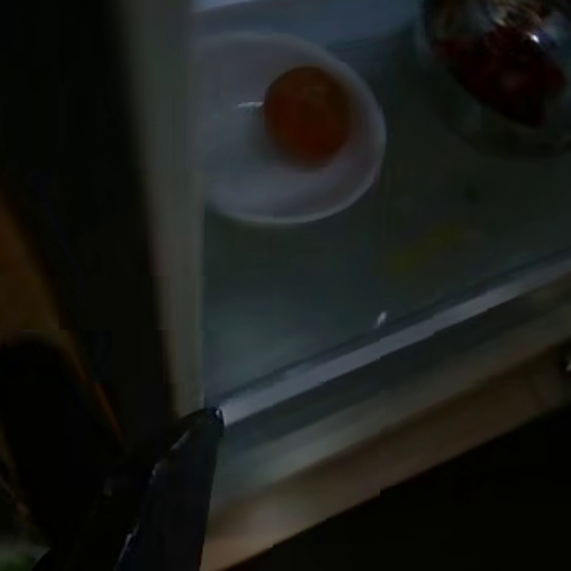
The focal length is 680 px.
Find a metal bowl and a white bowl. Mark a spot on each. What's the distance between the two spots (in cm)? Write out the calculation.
Metal bowl: at (526, 62), depth ≈ 55.9 cm
White bowl: at (255, 185), depth ≈ 45.9 cm
Offset across the image ≈ 24.1 cm
Depth offset = 55.9 - 45.9 = 10.0 cm
Straight-line distance = √(offset across the image² + depth offset²) = √(24.1² + 10.0²) = 26.1 cm
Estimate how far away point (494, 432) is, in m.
0.81
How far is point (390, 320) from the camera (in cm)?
49.2
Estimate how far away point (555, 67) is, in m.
0.56
